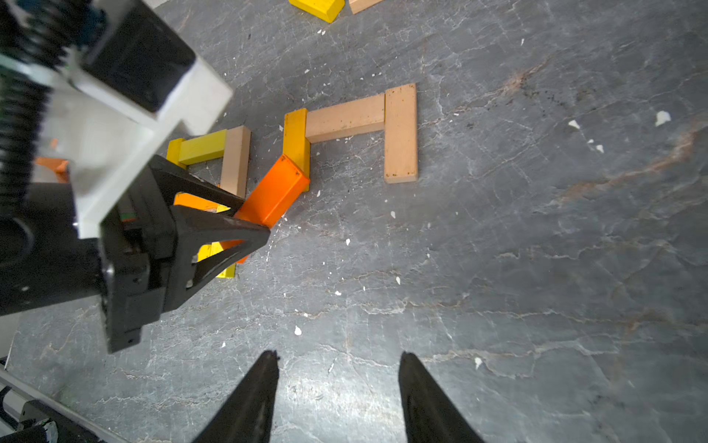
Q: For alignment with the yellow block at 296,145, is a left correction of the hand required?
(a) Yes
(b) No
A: a
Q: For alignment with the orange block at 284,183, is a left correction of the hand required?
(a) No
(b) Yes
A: b
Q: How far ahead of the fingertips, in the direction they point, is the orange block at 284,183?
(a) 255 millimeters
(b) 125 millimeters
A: b
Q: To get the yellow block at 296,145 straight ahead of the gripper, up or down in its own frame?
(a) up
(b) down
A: a
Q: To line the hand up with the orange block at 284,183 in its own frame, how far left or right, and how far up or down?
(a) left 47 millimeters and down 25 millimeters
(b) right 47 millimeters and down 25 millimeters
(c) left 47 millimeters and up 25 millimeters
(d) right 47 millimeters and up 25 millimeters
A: c
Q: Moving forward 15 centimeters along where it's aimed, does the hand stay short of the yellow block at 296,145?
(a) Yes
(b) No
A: a
